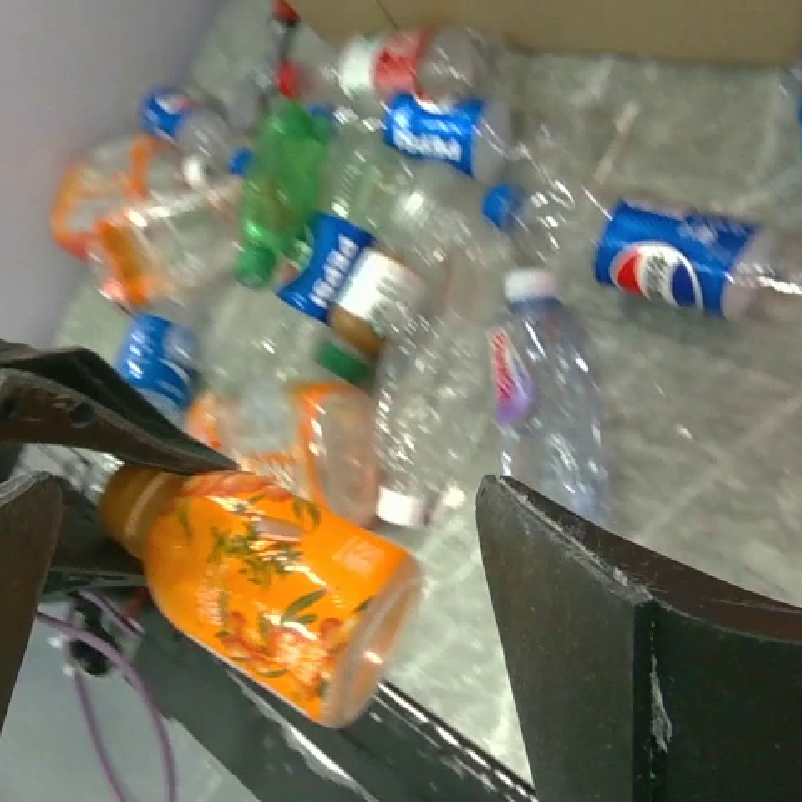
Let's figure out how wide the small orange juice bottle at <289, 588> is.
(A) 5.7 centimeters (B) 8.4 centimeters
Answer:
A
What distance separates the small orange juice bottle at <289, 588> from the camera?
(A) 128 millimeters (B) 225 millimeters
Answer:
B
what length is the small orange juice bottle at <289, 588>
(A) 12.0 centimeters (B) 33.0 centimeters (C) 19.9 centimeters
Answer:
A
